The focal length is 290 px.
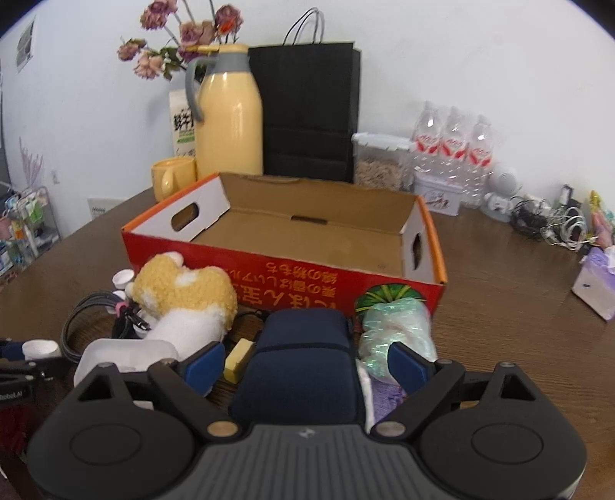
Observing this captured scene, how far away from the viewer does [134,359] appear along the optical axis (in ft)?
0.404

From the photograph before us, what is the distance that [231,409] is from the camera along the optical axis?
0.457ft

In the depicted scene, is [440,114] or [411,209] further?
[440,114]

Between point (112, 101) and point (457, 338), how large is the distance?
1253 millimetres

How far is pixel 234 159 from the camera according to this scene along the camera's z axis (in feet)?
1.626

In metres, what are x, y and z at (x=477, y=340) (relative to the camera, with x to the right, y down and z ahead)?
(0.176, 0.065, 0.255)

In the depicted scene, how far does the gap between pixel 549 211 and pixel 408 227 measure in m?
0.444

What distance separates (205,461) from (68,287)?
0.400 meters

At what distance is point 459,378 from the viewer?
0.077m

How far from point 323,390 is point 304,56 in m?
0.605

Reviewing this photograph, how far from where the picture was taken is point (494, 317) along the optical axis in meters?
0.283

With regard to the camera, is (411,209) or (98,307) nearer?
(98,307)

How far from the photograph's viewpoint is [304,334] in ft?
0.645

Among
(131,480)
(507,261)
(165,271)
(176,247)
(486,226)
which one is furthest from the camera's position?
(486,226)

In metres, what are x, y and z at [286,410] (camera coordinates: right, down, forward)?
(-0.011, 0.068, 0.135)

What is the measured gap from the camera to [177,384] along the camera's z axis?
7.3cm

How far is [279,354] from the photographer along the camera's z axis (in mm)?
176
